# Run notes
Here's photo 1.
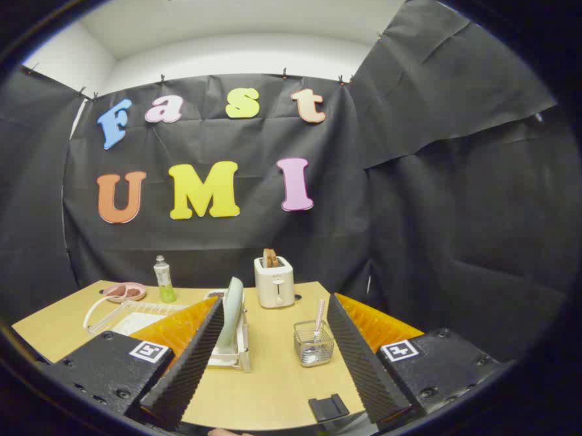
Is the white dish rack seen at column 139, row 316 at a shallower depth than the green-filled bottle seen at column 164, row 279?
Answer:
yes
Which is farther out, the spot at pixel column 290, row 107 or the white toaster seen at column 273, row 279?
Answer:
the spot at pixel column 290, row 107
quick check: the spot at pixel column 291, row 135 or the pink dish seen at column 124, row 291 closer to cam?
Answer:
the pink dish seen at column 124, row 291
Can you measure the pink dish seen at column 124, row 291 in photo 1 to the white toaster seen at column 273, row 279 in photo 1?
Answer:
665 mm
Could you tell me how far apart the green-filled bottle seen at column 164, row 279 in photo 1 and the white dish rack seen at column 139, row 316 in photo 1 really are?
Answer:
207 mm
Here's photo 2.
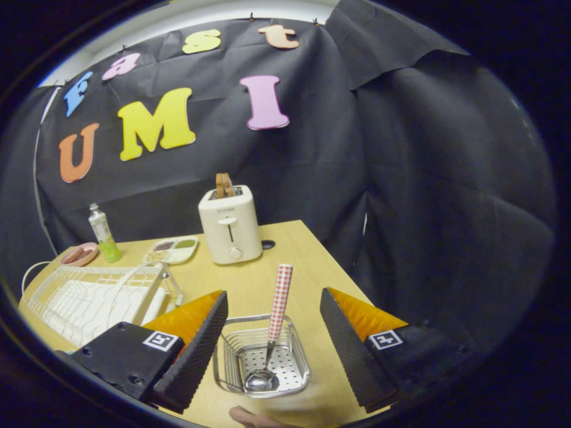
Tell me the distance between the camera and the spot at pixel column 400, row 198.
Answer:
583 mm
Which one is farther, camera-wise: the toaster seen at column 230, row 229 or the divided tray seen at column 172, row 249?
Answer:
the divided tray
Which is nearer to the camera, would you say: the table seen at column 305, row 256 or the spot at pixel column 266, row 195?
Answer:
the table seen at column 305, row 256
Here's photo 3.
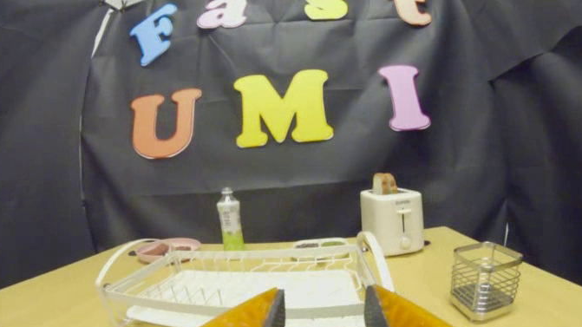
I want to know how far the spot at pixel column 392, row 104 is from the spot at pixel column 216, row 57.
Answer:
705 mm
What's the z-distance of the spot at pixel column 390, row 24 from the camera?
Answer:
992 mm
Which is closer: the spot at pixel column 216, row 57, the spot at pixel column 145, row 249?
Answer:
the spot at pixel column 145, row 249
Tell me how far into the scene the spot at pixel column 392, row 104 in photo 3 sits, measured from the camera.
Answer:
955 mm
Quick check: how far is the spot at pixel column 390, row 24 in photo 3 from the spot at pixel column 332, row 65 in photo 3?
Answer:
365 mm
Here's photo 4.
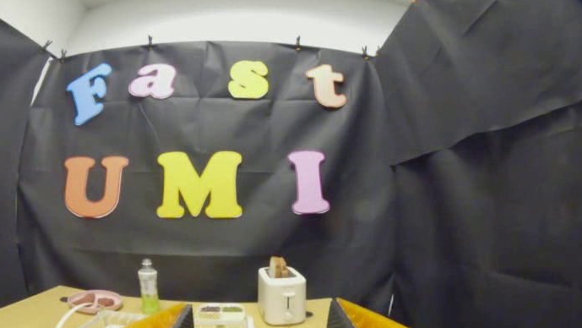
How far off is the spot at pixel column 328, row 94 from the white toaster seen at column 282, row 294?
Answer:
1038 mm
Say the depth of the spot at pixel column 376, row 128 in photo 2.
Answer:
621 mm
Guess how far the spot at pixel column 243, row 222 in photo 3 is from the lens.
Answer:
942 mm
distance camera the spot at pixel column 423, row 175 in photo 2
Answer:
452 mm
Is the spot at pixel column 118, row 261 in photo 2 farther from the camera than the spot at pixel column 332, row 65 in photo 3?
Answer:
no
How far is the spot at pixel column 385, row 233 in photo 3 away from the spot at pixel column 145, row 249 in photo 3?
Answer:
674 mm
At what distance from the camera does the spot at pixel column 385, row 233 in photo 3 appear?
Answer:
597 mm
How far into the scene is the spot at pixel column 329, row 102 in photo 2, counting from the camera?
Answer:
666 mm
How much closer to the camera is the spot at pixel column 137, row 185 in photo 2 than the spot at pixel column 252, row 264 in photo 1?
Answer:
410 mm
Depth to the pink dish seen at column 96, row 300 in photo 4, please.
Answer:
612 mm
